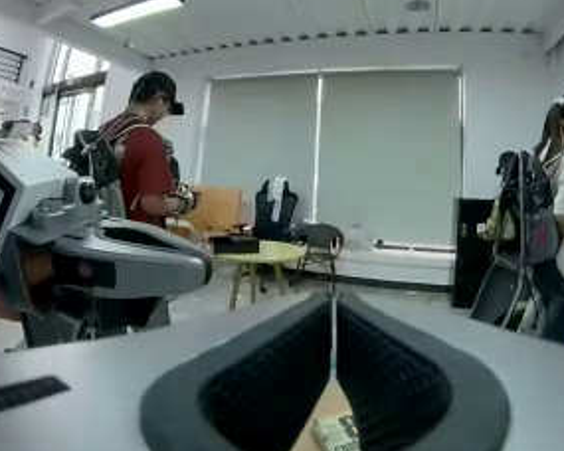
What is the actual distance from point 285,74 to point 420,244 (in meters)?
2.590

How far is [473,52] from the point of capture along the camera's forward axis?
2.371 metres

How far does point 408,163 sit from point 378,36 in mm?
1478

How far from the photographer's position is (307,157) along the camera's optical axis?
350.5cm

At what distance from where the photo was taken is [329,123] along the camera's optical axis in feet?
10.928

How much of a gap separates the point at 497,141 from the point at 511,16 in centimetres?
126.9

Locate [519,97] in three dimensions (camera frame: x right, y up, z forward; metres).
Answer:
(2.406, 1.222, 2.273)

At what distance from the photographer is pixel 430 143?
286.5 cm

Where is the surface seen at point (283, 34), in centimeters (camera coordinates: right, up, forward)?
(-4.3, 214.9, 299.1)

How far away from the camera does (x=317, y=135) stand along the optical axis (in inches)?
134.03

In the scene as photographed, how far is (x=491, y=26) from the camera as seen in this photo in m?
2.085

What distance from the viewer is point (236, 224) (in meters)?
3.603

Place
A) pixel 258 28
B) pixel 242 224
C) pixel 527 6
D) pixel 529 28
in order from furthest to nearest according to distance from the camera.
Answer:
pixel 242 224 → pixel 258 28 → pixel 529 28 → pixel 527 6

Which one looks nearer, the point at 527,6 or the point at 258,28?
the point at 527,6

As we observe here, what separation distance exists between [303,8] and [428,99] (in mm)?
1643

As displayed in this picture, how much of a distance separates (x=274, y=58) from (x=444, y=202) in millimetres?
2656

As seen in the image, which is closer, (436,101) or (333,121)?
(436,101)

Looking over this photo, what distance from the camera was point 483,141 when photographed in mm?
2547

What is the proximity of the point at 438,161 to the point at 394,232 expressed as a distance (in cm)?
92.7

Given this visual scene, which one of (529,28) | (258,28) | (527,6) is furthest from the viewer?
(258,28)

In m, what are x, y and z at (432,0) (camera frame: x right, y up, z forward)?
(1.264, 1.925, 1.915)

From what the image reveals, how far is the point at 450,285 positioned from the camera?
9.164ft

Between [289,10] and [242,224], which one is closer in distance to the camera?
[289,10]
